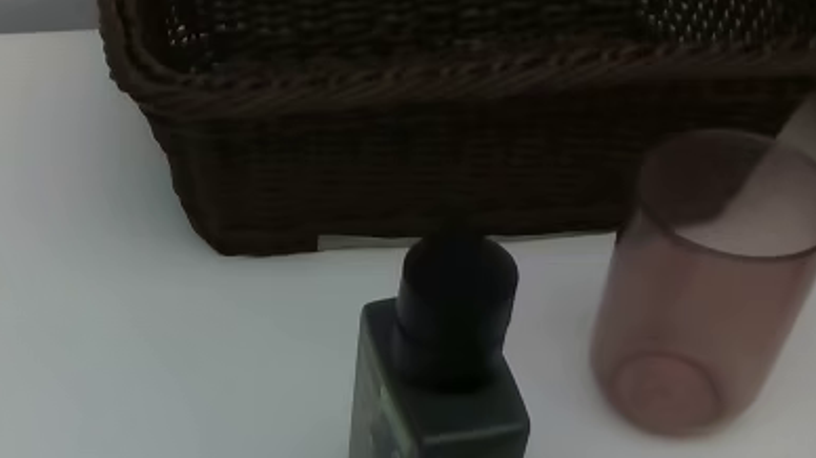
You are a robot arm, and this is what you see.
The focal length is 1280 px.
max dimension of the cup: 111 mm
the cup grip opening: 63 mm
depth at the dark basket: 641 mm
